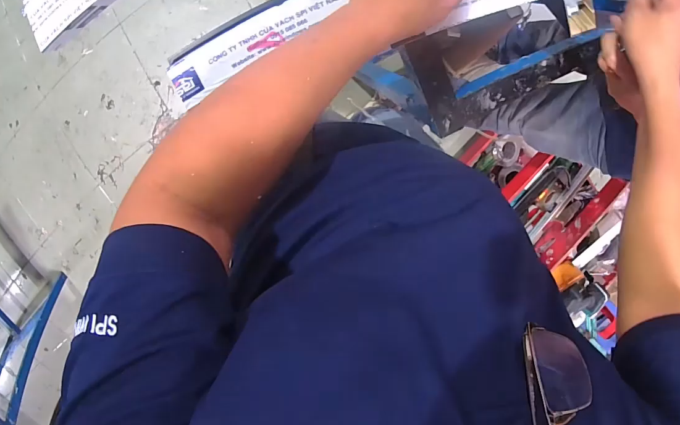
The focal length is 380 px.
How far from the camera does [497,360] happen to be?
7.16 inches

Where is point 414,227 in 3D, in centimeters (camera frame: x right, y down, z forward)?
(5.2, 1.1, 26.3)

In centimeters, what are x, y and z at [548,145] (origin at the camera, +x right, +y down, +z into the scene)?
(50.0, -16.8, 81.7)

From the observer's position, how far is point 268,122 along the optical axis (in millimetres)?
261

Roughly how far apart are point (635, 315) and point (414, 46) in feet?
1.393

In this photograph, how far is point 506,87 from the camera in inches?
19.96

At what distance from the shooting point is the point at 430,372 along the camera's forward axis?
173mm

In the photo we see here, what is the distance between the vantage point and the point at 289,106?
271 millimetres

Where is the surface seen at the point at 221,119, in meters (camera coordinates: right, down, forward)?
(-0.084, -0.063, 0.250)

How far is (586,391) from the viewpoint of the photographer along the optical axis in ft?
0.477

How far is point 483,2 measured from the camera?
1.270ft

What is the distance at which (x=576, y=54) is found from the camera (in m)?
0.500

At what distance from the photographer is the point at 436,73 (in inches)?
19.10
